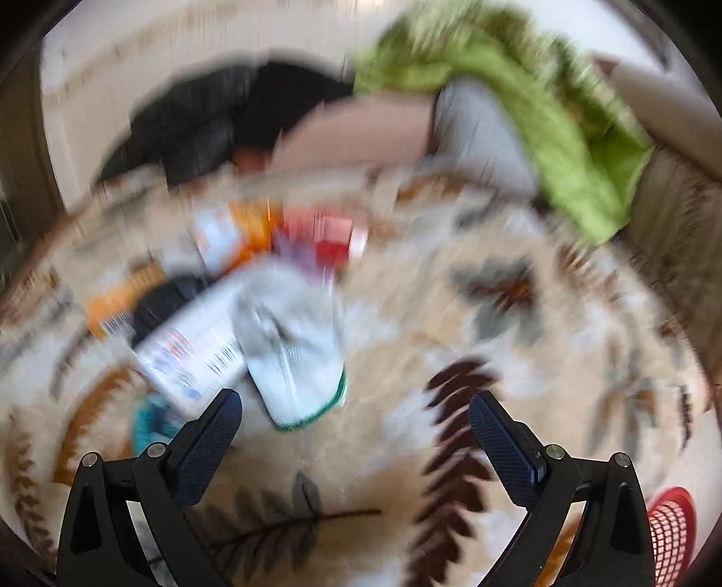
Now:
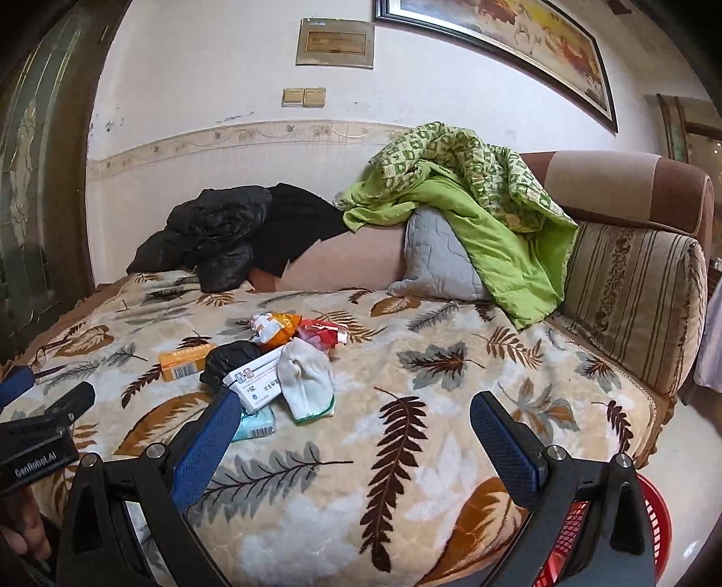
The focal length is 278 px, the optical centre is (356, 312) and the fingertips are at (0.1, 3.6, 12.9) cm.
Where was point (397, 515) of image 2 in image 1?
out of view
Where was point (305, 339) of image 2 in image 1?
[288, 257]
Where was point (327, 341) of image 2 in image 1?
[330, 255]
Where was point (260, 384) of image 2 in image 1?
[201, 364]
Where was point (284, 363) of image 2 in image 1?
[244, 319]
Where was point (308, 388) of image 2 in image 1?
[294, 361]
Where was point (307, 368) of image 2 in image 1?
[291, 323]
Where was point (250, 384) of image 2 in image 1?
[182, 368]
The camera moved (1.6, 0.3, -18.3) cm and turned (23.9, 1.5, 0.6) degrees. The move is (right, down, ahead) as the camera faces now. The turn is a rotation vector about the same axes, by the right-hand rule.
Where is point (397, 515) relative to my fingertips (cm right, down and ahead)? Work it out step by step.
Same point in image 1: out of view, so can't triangulate
Depth by eye ~ 20.1 cm
Right of the camera ~ 3.7 cm
Down from the camera ~ 18.5 cm
From the fingertips = (right, down, depth) - fingertips = (3.7, 18.5, 20.1) - (0.1, 3.6, 12.9) = (3.6, 14.9, 7.2) cm
Would the fingertips close on that exact spot? no
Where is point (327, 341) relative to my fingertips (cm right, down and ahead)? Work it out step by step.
Same point in image 1: (330, 255)
Lens distortion: small
Without the rotation = (330, 255) rotated by (-23.9, -1.5, -0.6) degrees = (322, 373)
Disparity in y = 373 - 341 = 32 px
Pixels from centre = 373 - 312 = 61 px
Depth = (focal length * move down - pixels from centre * move ahead) / disparity = (278 * 0.3 - 61 * (-18.3)) / 32 = (83.4 - (-1116.3)) / 32 = 1199.7 / 32 = 37.5 cm
Right of the camera = (x - centre x) * depth / focal length = (327 - 356) * 37.5 / 278 = -3.9 cm
Down from the camera = (y - centre y) * depth / focal length = (341 - 312) * 37.5 / 278 = 3.9 cm
From the fingertips = (right, down, depth) - fingertips = (-3.9, 3.9, 37.5) - (0.1, 3.6, 12.9) = (-4.0, 0.3, 24.6) cm
Would the fingertips close on that exact spot? no
